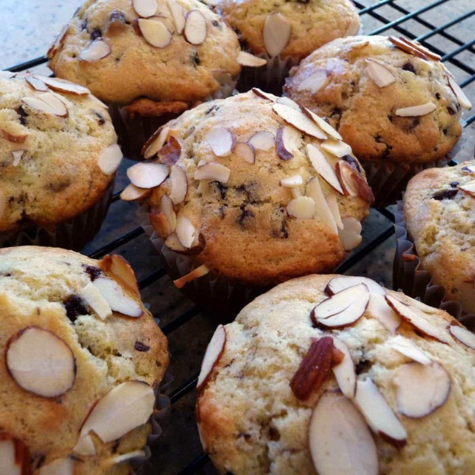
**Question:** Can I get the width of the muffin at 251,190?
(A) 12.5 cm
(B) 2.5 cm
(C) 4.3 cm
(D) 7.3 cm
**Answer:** D

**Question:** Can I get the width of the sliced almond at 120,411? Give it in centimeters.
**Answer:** 1.1 cm

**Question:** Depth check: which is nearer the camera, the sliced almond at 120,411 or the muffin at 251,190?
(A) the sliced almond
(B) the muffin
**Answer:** A

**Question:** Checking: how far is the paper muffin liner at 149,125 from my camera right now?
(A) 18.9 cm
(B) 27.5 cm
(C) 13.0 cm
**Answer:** B

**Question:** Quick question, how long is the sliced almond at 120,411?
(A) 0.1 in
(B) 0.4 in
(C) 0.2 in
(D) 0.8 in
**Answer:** D

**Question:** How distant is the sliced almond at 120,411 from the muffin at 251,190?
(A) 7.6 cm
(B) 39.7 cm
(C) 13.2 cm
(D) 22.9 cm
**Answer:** A

